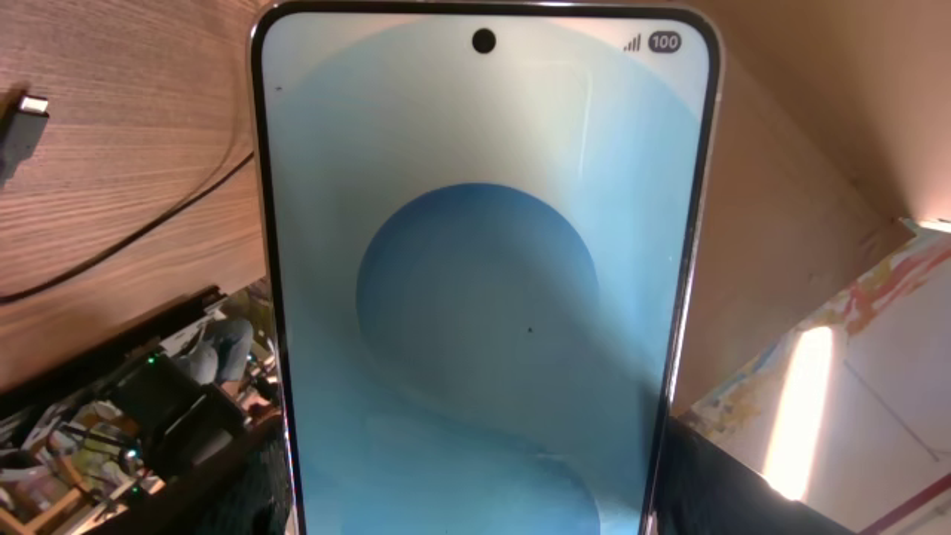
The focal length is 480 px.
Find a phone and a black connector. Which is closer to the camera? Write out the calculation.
Phone: at (483, 131), depth ≈ 7.1 cm
Black connector: at (24, 116), depth ≈ 19.2 cm
Depths: 7.1 < 19.2
Closer to the camera: phone
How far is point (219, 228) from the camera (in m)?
0.46
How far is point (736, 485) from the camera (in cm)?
6.7
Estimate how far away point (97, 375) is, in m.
0.43
